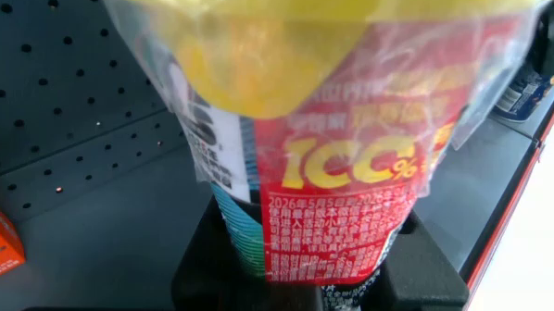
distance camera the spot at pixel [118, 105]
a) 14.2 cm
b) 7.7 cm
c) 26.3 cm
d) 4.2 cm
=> c
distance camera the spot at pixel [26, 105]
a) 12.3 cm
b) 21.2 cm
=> b
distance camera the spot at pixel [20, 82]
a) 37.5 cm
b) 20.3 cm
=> b
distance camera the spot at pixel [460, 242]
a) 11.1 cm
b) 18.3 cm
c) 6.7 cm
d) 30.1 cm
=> d
